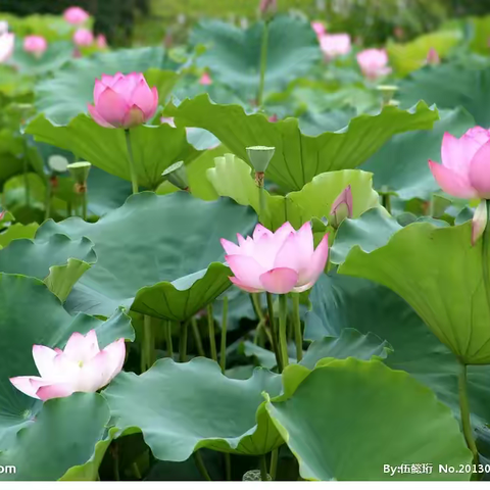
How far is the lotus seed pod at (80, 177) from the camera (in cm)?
398.9
